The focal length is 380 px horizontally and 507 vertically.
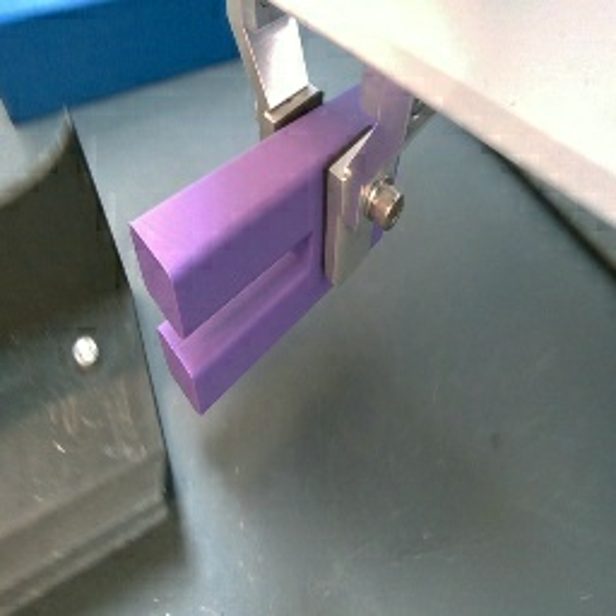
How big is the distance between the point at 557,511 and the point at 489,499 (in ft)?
0.090

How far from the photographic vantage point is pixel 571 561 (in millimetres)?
144

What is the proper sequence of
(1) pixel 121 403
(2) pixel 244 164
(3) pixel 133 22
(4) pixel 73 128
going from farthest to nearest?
(3) pixel 133 22
(1) pixel 121 403
(4) pixel 73 128
(2) pixel 244 164

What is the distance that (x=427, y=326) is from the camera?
194mm

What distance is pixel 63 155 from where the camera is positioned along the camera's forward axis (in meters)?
0.139

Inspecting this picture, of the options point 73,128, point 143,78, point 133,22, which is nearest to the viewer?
point 73,128

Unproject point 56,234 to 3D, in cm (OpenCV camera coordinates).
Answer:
(-10.1, -2.3, 15.4)

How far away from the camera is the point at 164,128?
26.5 centimetres

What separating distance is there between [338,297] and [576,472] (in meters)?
0.122

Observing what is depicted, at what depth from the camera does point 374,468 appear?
0.158 metres

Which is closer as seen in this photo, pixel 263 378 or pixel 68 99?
pixel 263 378

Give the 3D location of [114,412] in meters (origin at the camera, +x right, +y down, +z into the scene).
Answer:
(-0.078, 0.033, 0.157)

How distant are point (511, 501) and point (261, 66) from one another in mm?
158

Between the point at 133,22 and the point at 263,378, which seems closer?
the point at 263,378

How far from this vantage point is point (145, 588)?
134mm

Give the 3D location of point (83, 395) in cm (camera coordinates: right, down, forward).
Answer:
(-9.3, 2.8, 15.9)

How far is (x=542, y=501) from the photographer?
15.5 centimetres

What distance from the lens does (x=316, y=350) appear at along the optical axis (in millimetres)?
185

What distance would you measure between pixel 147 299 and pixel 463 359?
0.530 feet

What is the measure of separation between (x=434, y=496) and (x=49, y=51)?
304mm

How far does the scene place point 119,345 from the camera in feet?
0.564

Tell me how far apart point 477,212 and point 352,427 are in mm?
143

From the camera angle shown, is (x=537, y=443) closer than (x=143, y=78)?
Yes
